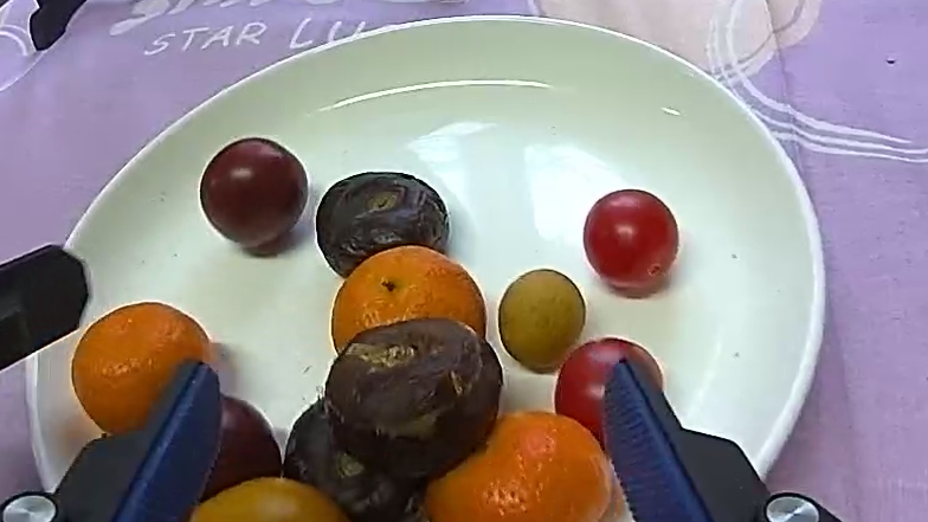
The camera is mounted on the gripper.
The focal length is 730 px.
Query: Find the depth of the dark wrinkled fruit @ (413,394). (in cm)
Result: 15.4
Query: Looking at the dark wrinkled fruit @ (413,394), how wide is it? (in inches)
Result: 1.6
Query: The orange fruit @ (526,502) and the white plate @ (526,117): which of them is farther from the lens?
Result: white plate
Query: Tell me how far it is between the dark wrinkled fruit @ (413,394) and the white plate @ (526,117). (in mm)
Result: 156
